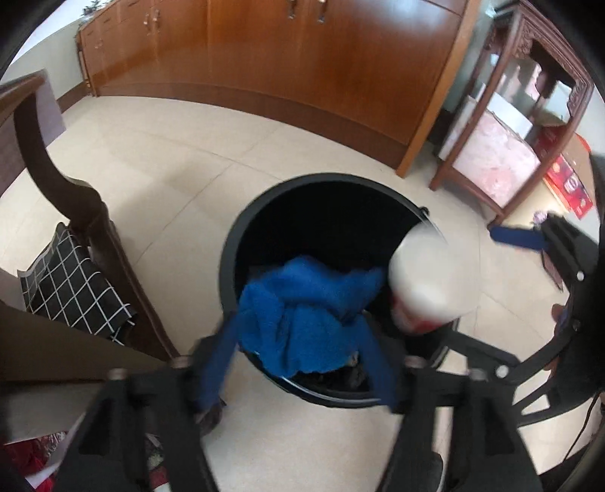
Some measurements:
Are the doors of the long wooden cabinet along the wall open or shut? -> Shut.
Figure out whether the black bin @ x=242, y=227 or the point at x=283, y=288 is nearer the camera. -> point at x=283, y=288
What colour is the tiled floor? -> The tiled floor is a light cream colour.
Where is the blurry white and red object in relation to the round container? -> It is at the right side of the round container, over its rim.
